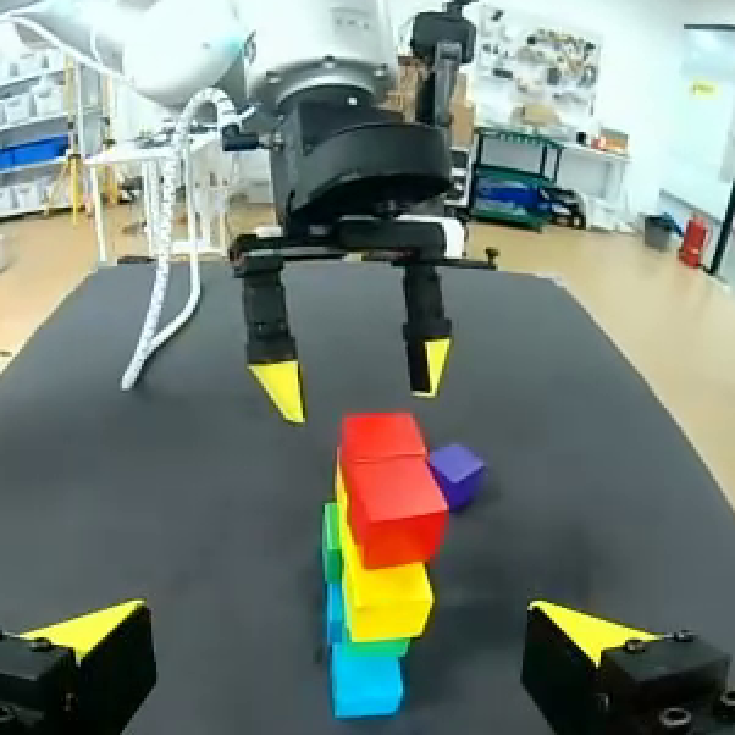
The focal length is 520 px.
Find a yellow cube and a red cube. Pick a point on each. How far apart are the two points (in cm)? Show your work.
Yellow cube: pixel (387, 599), depth ≈ 19.1 cm
Red cube: pixel (399, 514), depth ≈ 18.5 cm
Difference across the image ≈ 3.5 cm
Depth difference = 19.1 - 18.5 = 0.6 cm
Total distance = √(difference across the image² + depth difference²) = √(3.5² + 0.6²) = 3.6 cm
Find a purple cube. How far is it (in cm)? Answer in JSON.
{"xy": [457, 470], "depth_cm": 33.5}
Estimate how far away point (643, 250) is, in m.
3.75
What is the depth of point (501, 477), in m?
0.37
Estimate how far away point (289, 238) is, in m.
0.28
